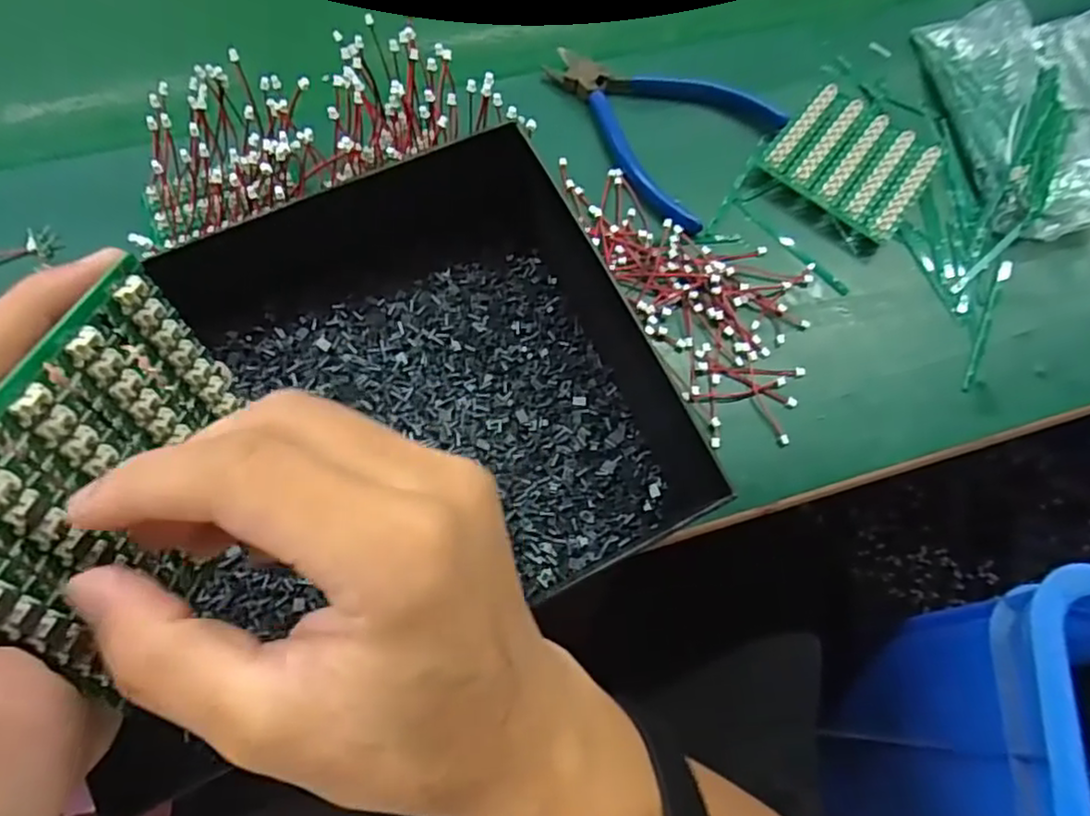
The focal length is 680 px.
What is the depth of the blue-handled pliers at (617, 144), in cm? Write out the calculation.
Opposite edges: (546, 69), (787, 121)
Real span across the line of sight ≈ 14.8 cm
Span in pixels = sqrt((787 - 546)^2 + (121 - 69)^2) = 247 px
Distance from the camera = focal length * real span / span in pixels = 680 * 14.8 / 247 = 40.7 cm
